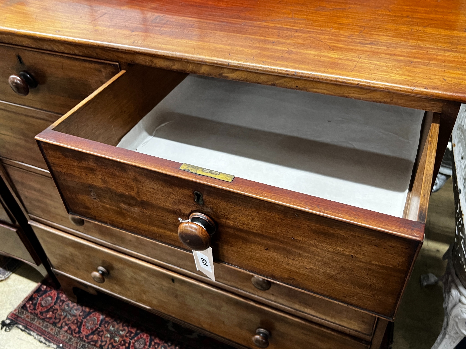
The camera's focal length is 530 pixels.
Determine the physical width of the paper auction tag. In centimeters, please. 2.7
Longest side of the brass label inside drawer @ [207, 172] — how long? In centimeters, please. 6.8
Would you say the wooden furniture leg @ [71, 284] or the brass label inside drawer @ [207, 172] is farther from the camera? wooden furniture leg
